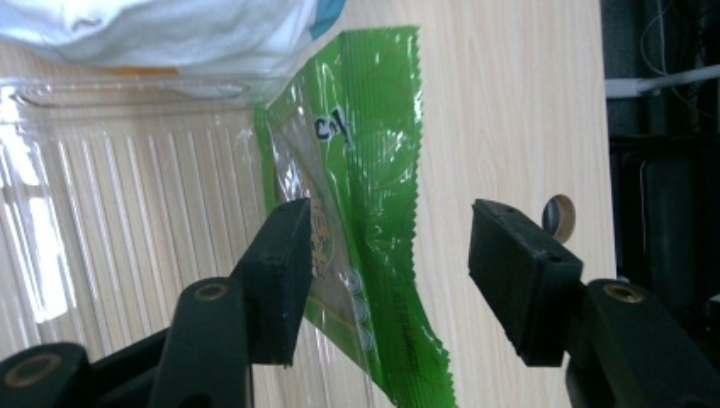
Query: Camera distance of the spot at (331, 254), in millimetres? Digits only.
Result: 107
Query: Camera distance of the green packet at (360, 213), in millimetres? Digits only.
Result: 107
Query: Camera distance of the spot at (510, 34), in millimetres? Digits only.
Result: 311
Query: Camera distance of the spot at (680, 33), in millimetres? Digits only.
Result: 1461
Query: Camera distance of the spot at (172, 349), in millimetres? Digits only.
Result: 52
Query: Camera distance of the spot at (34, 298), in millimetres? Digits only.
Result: 189
